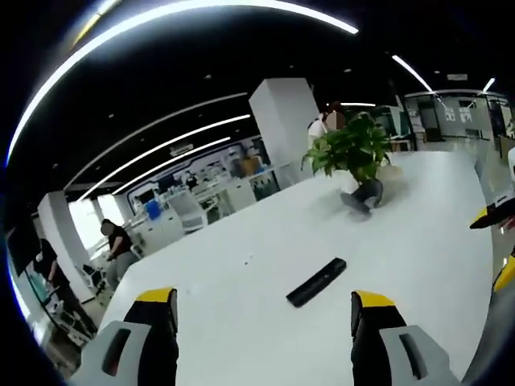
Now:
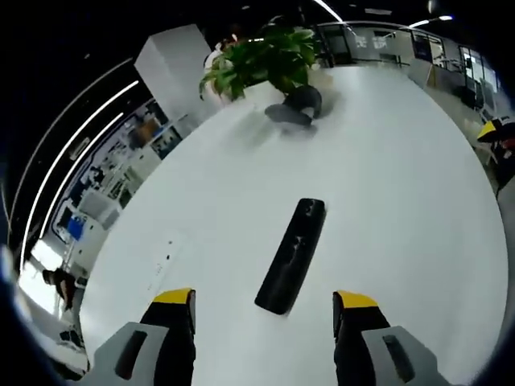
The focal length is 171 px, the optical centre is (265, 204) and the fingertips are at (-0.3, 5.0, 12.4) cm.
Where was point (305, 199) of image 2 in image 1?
[338, 258]
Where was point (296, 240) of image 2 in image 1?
[324, 276]
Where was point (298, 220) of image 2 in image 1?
[328, 267]
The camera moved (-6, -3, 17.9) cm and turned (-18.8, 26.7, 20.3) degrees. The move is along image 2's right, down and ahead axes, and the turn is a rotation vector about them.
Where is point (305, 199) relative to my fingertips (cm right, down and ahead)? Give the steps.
In image 1: (338, 258)
Lens distortion: too large to triangulate
Estimated depth ≈ 24.0 cm
Right of the camera = (x - centre x) × depth / focal length = (305 - 265) × 24.0 / 171 = 5.6 cm
Down from the camera = (y - centre y) × depth / focal length = (199 - 204) × 24.0 / 171 = -0.7 cm
Offset = (right, down, depth) - fingertips = (5.6, -0.7, 24.0) - (-0.3, 5.0, 12.4) = (5.9, -5.7, 11.6) cm
Is that point where the fingertips would close? no
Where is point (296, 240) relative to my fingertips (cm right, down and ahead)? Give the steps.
In image 1: (324, 276)
Lens distortion: too large to triangulate
Estimated depth ≈ 20.8 cm
Right of the camera = (x - centre x) × depth / focal length = (296 - 265) × 20.8 / 171 = 3.8 cm
Down from the camera = (y - centre y) × depth / focal length = (240 - 204) × 20.8 / 171 = 4.4 cm
Offset = (right, down, depth) - fingertips = (3.8, 4.4, 20.8) - (-0.3, 5.0, 12.4) = (4.1, -0.6, 8.4) cm
Is that point where the fingertips would close? no
